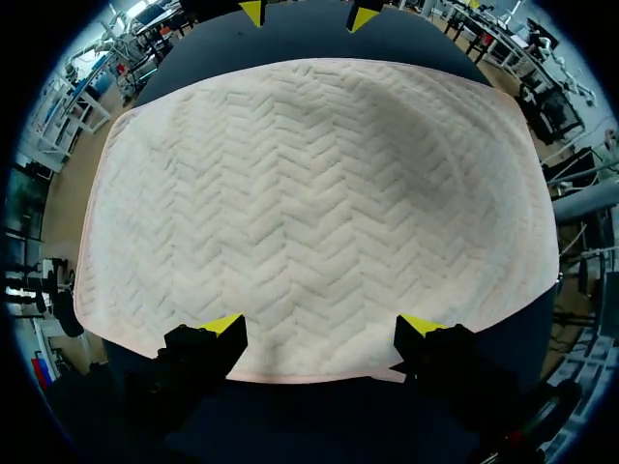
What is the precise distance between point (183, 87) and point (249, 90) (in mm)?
122

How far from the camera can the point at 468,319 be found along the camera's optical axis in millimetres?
135

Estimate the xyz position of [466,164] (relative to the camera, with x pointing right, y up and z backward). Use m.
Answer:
(0.154, 0.077, -0.161)

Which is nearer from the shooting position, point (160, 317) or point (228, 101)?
point (160, 317)

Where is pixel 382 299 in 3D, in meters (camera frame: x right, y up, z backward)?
(0.048, -0.044, -0.142)

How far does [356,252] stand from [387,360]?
8.8 cm

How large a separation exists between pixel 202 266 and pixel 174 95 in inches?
9.33

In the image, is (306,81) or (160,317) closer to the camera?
(160,317)

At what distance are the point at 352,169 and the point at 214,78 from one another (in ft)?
0.71

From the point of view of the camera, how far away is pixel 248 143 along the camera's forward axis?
0.525ft

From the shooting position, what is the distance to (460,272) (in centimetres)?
14.3

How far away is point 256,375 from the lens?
0.13m

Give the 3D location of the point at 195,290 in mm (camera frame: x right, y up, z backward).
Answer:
(-98, -41, -141)

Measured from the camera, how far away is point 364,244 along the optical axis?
0.15 m

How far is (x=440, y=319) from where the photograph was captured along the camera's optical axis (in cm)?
13.6

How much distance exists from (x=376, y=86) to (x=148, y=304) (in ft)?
1.05

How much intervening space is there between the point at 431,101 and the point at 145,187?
0.33 meters

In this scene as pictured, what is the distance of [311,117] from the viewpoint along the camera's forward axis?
164 mm

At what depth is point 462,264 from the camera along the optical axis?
14.5cm

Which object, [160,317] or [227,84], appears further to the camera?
[227,84]

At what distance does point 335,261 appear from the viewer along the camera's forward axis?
0.480ft
